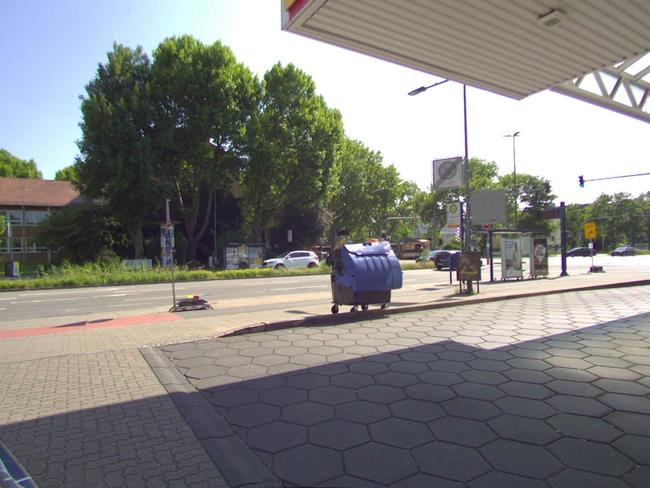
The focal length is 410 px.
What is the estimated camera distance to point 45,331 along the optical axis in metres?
8.01

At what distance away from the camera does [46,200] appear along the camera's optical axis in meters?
57.7

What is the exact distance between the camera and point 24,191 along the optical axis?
59992 millimetres

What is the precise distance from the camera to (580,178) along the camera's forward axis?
29.7m

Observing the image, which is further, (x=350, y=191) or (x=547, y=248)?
(x=350, y=191)

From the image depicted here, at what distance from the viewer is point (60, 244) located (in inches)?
1460

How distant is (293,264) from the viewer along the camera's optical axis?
94.9ft

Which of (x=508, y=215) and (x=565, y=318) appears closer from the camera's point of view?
(x=565, y=318)

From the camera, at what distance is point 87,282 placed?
19669 millimetres

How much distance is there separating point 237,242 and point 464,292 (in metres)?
29.9

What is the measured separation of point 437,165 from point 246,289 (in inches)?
396

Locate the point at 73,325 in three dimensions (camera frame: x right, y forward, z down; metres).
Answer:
(-5.61, 8.85, 1.76)

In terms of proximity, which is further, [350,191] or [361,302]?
[350,191]

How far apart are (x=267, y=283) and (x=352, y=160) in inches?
1688

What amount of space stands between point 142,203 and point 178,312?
2776 cm

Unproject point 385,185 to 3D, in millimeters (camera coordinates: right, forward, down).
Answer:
(9527, 64051, -8951)

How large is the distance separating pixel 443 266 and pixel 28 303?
1000 inches

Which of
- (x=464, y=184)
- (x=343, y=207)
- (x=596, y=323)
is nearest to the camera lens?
(x=596, y=323)

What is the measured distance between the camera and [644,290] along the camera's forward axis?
1257 centimetres

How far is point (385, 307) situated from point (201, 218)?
132 ft

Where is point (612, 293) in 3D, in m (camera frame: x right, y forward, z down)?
(7.94, 11.52, 1.33)

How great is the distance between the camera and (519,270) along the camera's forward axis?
19502 mm

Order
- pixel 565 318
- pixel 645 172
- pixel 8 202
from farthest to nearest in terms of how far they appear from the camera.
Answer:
pixel 8 202, pixel 645 172, pixel 565 318
